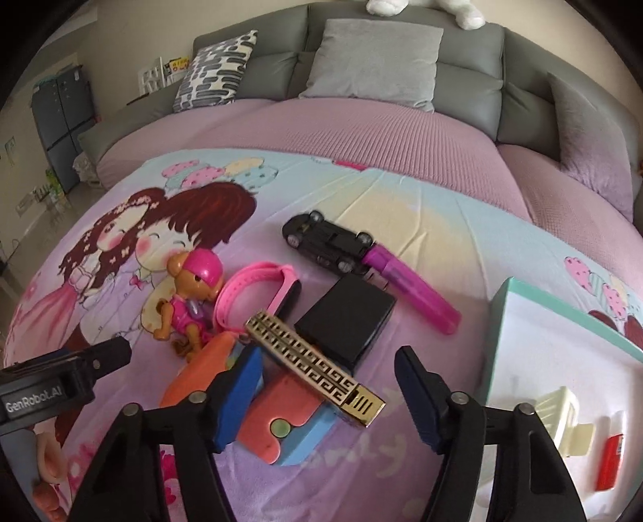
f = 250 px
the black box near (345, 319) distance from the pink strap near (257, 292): 74 mm
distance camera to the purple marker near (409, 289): 156 mm
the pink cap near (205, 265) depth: 156 mm
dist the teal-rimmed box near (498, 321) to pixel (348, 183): 209 mm
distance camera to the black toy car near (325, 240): 176 mm
